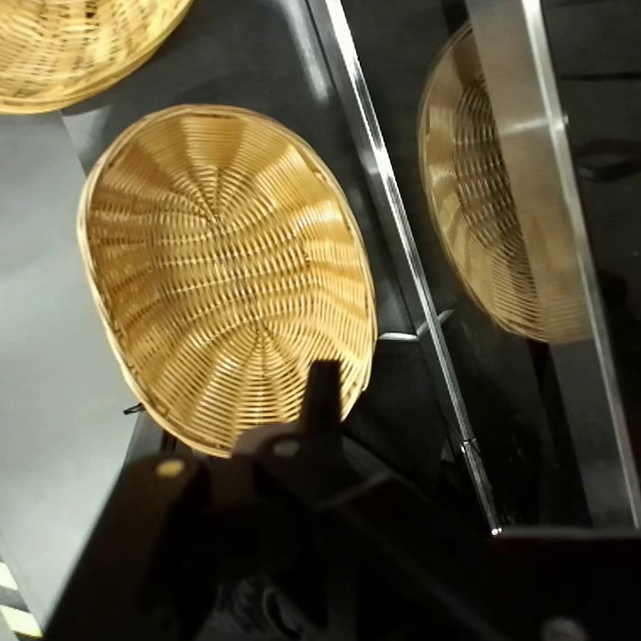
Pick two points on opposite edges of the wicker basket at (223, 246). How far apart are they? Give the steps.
Actual size ≈ 16.2 cm
Opposite edges: (100, 313), (357, 229)
Size in the image = √((357 − 100)² + (313 − 229)²) = 270 px
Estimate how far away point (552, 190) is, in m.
0.15
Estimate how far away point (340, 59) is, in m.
0.39
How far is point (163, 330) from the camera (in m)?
0.43
